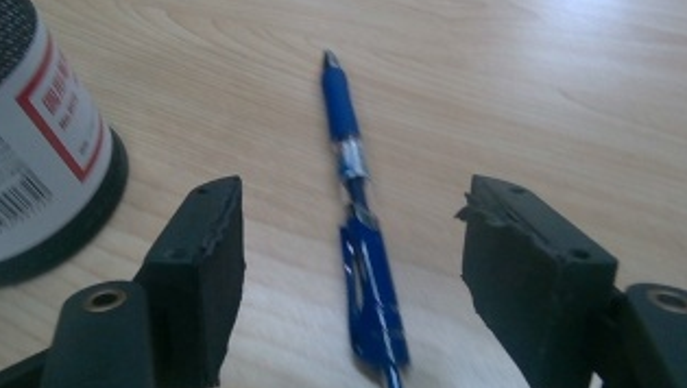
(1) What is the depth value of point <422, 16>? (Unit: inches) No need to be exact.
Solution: roughly 9 inches
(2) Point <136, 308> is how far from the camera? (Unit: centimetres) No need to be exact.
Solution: roughly 6 centimetres
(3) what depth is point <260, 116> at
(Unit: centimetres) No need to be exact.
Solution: roughly 20 centimetres
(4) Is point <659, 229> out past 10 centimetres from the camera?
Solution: yes
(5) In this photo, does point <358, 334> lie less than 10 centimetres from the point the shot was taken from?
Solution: no
